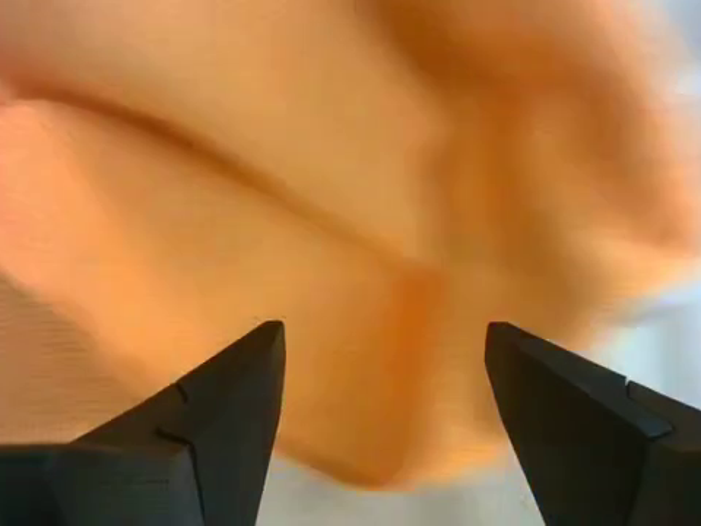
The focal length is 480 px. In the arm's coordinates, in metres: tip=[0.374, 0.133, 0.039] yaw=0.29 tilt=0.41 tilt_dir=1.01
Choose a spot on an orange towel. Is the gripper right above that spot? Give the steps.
Orange towel: at (390, 173)
Spot straight below the gripper: (334, 301)
Offset right in the image ≈ 0.020 m
Offset up in the image ≈ 0.044 m
Image right, in the arm's axes = (cos(yaw), sin(yaw)) = (cos(0.29), sin(0.29)) = (0.958, 0.286)
Image up, in the arm's axes = (-sin(yaw), cos(yaw)) = (-0.286, 0.958)
Move = offset right · image right + offset up · image up = 0.020 · (0.958, 0.286) + 0.044 · (-0.286, 0.958) = (0.007, 0.048) m
Goal = tip + move = (0.374, 0.133) + (0.007, 0.048) = (0.381, 0.181) m
Distance to move = √(0.007² + 0.048²) = 0.049 m
Lined up (within 0.02 m)? 0.049 ≥ 0.02, so no
